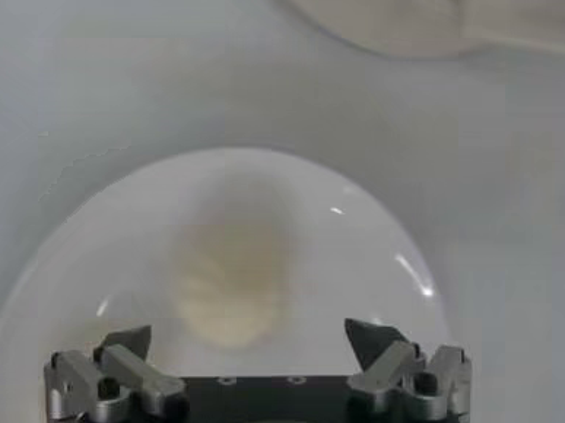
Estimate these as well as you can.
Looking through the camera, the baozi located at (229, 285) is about 0.324 metres away.
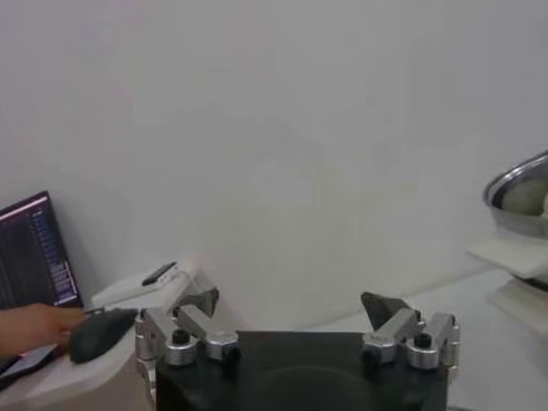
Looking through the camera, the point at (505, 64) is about 0.608 metres away.
